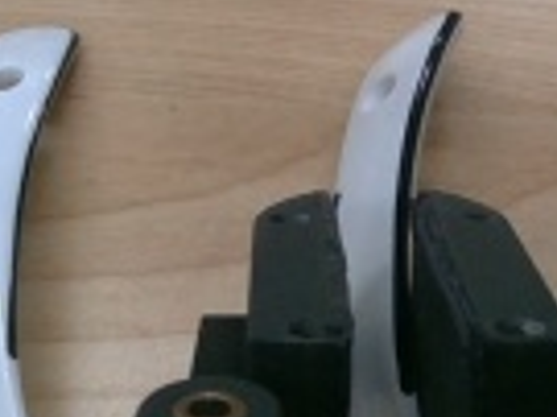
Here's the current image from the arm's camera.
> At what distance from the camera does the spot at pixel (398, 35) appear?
around 15.4 centimetres
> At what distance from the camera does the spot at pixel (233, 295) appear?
around 13.0 centimetres
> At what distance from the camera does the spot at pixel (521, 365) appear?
around 7.2 centimetres
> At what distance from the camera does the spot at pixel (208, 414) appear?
around 6.8 centimetres
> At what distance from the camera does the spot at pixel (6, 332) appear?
around 11.8 centimetres
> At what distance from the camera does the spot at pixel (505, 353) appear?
around 7.1 centimetres
